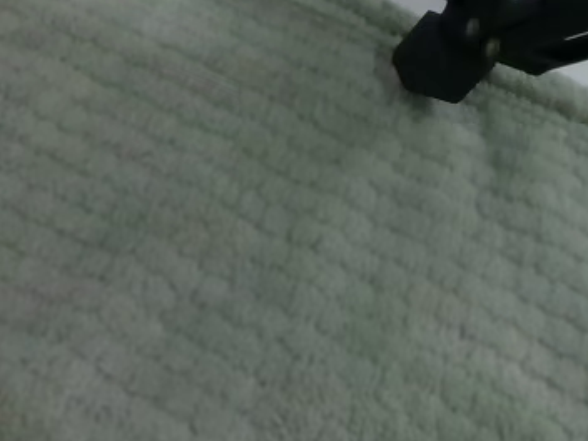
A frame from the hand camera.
Question: Is distance camera to the towel at column 122, row 284 smaller than 6 in? Answer yes or no.
Answer: No.

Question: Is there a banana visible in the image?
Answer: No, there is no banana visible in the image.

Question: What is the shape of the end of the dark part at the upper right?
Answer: It is blocky and angular, with an outline that is roughly hexagonal.

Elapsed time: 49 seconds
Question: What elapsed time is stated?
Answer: The stated elapsed time is 49 seconds.

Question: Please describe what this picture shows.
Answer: The picture shows a close view of a pale, grey-green textured fabric resembling a towel or mat, with a dark gripper-like part entering from the upper right.

